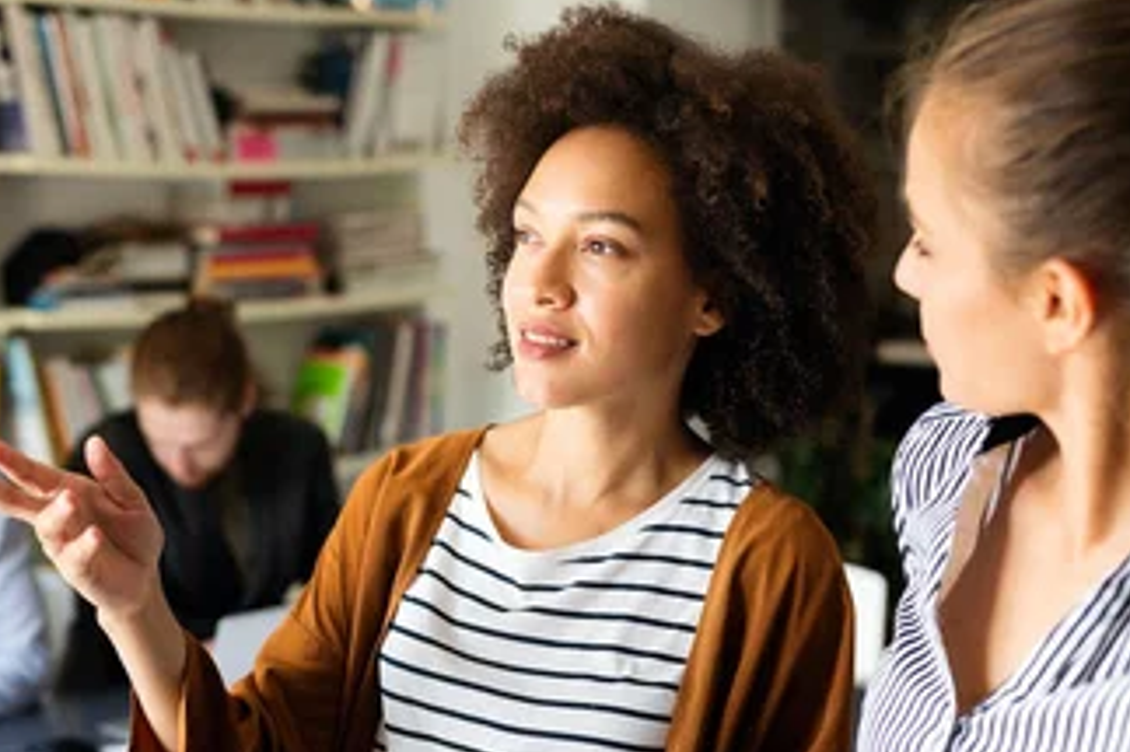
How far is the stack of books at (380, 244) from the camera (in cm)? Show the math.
Endpoints: (327, 255), (433, 255)
Physical size ≈ 26.7 cm
Size in the image = 433 - 327 = 106 px
Focal length ≈ 1930 px
Distance = focal length * physical size / size in the image = 1930 * 26.7 / 106 = 486.1 cm
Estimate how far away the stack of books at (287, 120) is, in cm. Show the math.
Endpoints: (225, 126), (341, 121)
Physical size ≈ 28.0 cm
Size in the image = sqrt((341 - 225)^2 + (126 - 121)^2) = 116 px
Distance = focal length * physical size / size in the image = 1930 * 28.0 / 116 = 465.9 cm
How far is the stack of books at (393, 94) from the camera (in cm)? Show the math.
Endpoints: (393, 32), (393, 153)
Physical size ≈ 30.0 cm
Size in the image = 153 - 32 = 121 px
Distance = focal length * physical size / size in the image = 1930 * 30.0 / 121 = 478.5 cm
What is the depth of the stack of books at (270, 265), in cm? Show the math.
Endpoints: (195, 265), (326, 256)
Physical size ≈ 31.3 cm
Size in the image = sqrt((326 - 195)^2 + (265 - 256)^2) = 131 px
Distance = focal length * physical size / size in the image = 1930 * 31.3 / 131 = 461.1 cm
